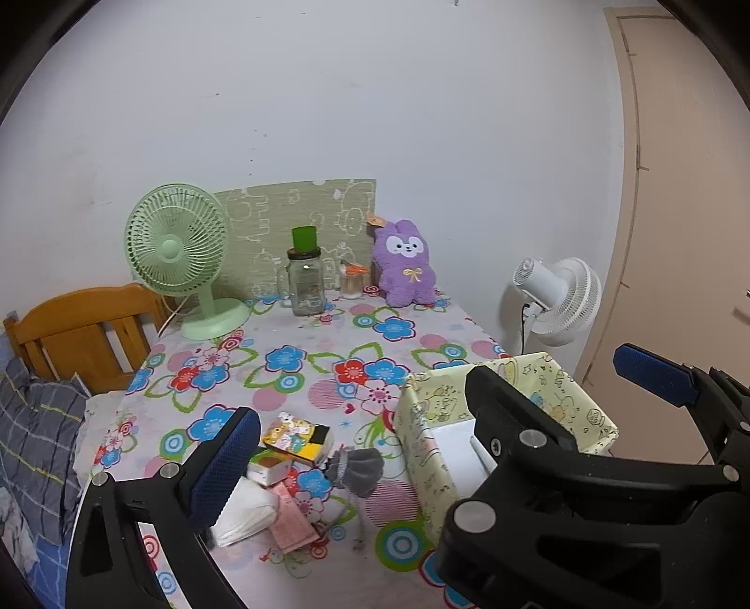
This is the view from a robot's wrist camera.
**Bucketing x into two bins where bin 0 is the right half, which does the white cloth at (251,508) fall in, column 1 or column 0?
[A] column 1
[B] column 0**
A

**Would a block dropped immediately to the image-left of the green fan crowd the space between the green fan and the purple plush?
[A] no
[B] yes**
A

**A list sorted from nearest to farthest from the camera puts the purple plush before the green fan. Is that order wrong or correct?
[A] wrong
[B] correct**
A

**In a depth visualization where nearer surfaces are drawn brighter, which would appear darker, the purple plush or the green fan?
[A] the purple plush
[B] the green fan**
A

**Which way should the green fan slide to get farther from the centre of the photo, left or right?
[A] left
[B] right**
A

